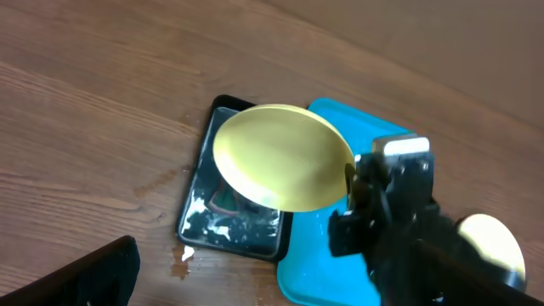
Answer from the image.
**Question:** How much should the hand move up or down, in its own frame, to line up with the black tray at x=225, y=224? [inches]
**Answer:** down: 9.5

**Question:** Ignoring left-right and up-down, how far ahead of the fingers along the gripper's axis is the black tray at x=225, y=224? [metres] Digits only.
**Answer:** 0.297

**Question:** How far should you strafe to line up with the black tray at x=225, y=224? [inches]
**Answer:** left: 3.2

